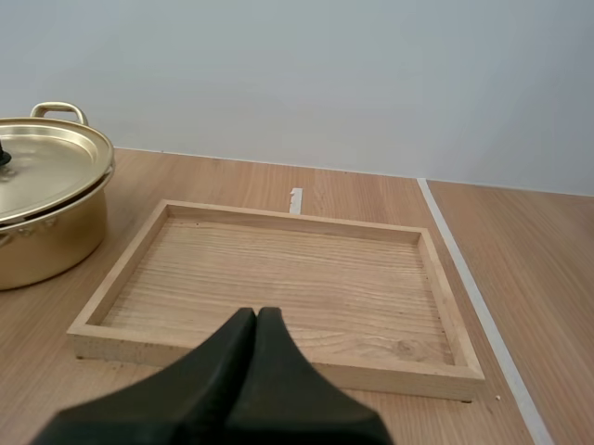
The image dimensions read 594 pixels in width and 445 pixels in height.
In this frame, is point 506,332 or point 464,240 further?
point 464,240

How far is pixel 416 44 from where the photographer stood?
1.291ft

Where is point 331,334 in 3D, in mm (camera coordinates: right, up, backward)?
(23, -78, -258)

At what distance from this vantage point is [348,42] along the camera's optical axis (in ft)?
1.30

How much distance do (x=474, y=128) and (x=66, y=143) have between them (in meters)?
0.45

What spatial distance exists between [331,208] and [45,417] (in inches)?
11.96

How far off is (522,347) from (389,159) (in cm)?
27.6

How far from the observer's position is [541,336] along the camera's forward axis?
0.28 metres

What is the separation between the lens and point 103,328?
226mm

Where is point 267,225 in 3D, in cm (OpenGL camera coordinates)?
(-3.1, 0.0, -35.0)

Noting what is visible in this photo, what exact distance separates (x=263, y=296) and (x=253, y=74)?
27.4 centimetres

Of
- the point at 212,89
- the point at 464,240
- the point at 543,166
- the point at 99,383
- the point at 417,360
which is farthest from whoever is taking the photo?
the point at 543,166

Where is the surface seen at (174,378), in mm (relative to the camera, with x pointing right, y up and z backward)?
(-23, -28, -67)

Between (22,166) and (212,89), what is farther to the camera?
(212,89)

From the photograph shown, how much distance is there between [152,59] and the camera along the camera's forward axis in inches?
16.48

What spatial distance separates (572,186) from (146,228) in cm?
53.5

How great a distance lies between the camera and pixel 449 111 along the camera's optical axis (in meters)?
0.43

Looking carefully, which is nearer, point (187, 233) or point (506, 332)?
point (506, 332)

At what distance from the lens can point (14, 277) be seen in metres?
0.26

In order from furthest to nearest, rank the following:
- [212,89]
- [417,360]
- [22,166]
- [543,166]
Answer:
[543,166], [212,89], [22,166], [417,360]

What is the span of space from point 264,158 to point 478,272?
0.29 meters

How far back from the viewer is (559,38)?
38.3 centimetres

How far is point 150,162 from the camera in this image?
1.512 feet
